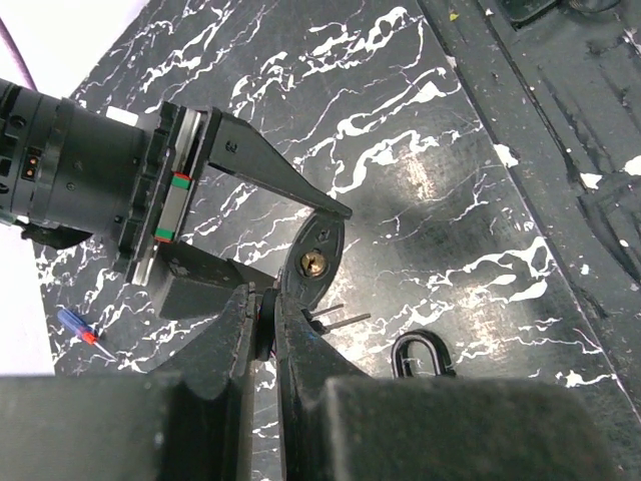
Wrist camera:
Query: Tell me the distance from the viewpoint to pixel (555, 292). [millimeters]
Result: Estimated at 322 millimeters.
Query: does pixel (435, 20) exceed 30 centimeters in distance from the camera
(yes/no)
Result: Yes
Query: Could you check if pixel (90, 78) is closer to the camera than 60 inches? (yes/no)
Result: Yes
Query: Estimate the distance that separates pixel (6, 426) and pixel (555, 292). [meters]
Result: 0.348 meters or so.
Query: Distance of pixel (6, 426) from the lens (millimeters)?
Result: It's about 29 millimeters away.
